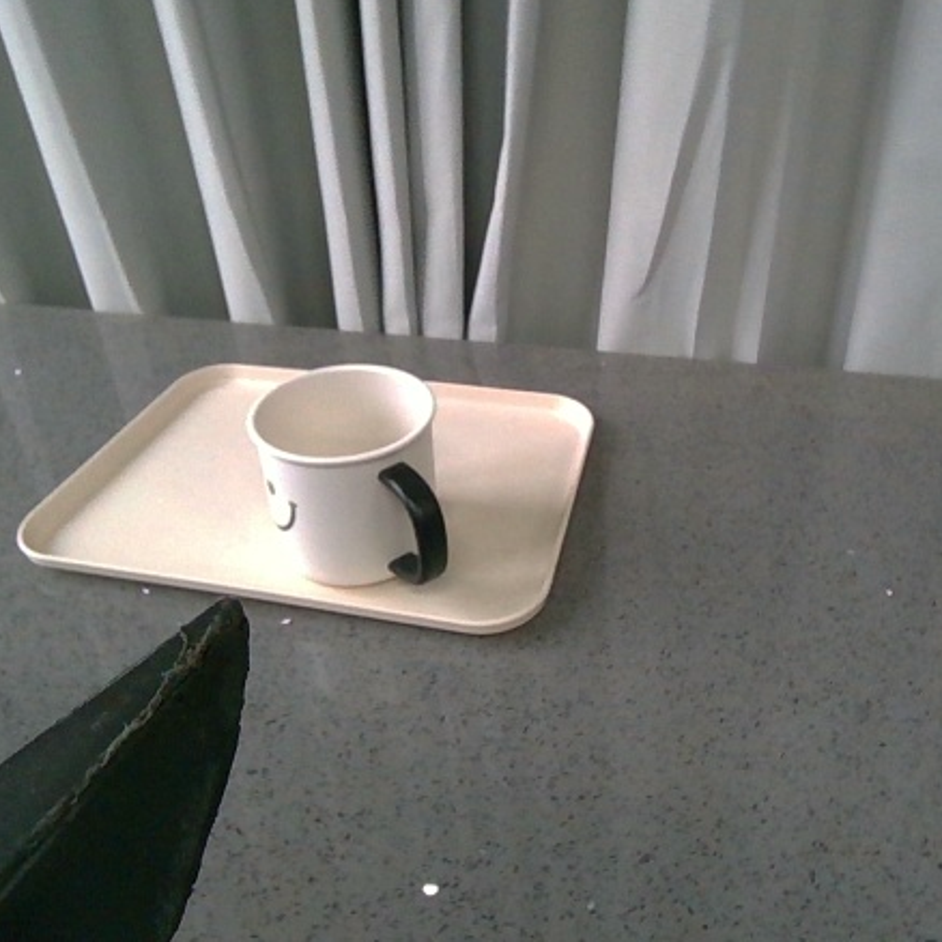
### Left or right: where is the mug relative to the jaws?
Left

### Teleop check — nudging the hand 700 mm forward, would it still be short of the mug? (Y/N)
N

